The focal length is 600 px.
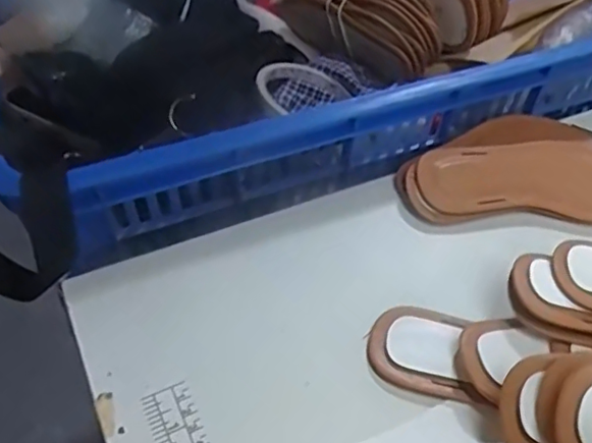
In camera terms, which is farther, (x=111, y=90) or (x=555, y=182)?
(x=111, y=90)

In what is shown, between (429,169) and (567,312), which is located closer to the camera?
(567,312)

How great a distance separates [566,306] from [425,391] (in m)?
0.102

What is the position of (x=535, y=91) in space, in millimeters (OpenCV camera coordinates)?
(215, -117, 516)

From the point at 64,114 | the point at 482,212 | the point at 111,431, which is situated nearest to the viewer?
the point at 111,431

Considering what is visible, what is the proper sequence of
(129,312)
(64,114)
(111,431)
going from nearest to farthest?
(111,431) → (129,312) → (64,114)

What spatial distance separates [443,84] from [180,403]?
0.306 meters

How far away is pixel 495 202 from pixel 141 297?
26.6 centimetres

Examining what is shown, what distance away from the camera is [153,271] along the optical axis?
41.1 cm

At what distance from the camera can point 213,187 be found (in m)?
0.452

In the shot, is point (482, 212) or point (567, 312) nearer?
point (567, 312)

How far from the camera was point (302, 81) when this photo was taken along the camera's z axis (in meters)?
0.513

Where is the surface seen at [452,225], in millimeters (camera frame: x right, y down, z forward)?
(119, 3, 442)

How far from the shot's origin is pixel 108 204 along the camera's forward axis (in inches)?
16.15

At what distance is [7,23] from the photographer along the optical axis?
0.546 meters

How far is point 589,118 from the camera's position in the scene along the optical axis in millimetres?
530

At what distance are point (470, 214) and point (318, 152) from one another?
0.129 metres

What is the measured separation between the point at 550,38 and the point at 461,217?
212 millimetres

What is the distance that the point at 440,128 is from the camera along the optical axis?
515 mm

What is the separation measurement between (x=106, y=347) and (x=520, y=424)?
9.55 inches

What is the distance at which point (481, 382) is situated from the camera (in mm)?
346

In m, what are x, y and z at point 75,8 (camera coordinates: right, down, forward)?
(-0.208, -0.204, 0.591)

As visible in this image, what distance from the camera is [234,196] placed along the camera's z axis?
18.57 inches
